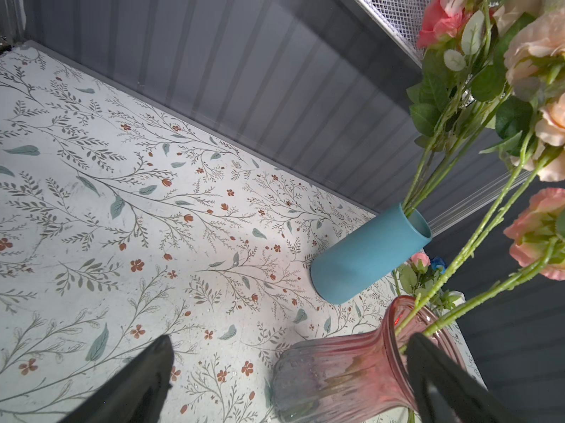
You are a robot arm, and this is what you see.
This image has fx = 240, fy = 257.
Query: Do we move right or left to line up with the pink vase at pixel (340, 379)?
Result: I'm going with right.
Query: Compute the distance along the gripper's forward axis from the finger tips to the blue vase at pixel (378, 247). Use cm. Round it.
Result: Roughly 25 cm ahead of the tips.
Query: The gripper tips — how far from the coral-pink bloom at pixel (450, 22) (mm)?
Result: Looks like 395 mm.
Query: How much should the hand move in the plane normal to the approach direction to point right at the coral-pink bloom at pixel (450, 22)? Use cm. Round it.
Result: You'd move 20 cm to the right and 15 cm up.
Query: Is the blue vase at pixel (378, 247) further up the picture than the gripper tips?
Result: Yes.
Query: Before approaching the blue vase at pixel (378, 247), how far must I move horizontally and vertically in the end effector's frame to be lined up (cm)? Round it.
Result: The alignment correction needed for the blue vase at pixel (378, 247) in the end effector's frame is 14 cm to the right and 13 cm down.
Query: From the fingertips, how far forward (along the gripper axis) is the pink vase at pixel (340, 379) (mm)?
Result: 85 mm along the approach axis.
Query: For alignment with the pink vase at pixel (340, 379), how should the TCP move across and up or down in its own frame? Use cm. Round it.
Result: To line the gripper up with the pink vase at pixel (340, 379) in its own frame, it should move 5 cm to the right and 17 cm down.
